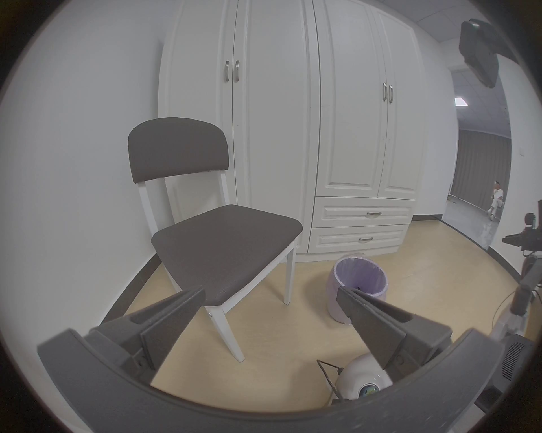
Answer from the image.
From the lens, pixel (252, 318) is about 57 centimeters away.
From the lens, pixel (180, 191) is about 70 centimeters away.
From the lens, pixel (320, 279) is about 78 centimeters away.
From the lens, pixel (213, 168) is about 56 centimeters away.
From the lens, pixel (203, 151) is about 50 centimeters away.
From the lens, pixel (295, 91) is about 52 centimeters away.
